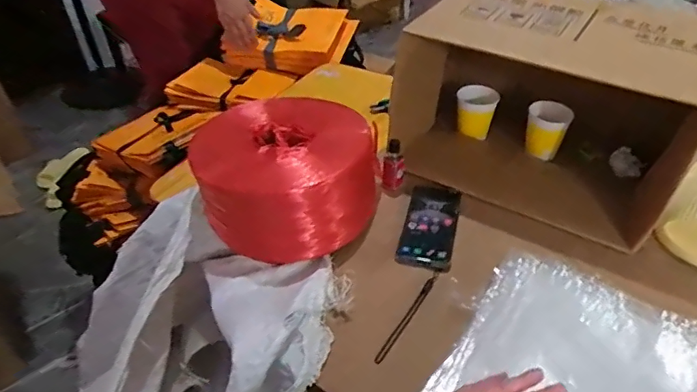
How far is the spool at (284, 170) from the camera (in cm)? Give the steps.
Edge pixels: (189, 163), (378, 163)
Real size parallel to the image plane ≈ 27.2 cm
Size in pixels = 378 − 189 = 189 px
Focal length ≈ 510 px
Distance from the camera = focal length × real size ÷ size in pixels = 510 × 27.2 ÷ 189 = 73.4 cm
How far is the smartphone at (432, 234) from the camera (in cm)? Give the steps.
Edge pixels: (439, 187), (421, 268)
Real size parallel to the image plane ≈ 12.2 cm
Size in pixels = √((439 − 421)² + (268 − 187)²) = 83 px
Distance from the camera = focal length × real size ÷ size in pixels = 510 × 12.2 ÷ 83 = 75.0 cm
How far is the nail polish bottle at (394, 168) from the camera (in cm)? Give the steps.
Edge pixels: (394, 138), (392, 192)
Real size parallel to the image plane ≈ 8.4 cm
Size in pixels = √((394 − 392)² + (192 − 138)²) = 54 px
Distance from the camera = focal length × real size ÷ size in pixels = 510 × 8.4 ÷ 54 = 79.3 cm
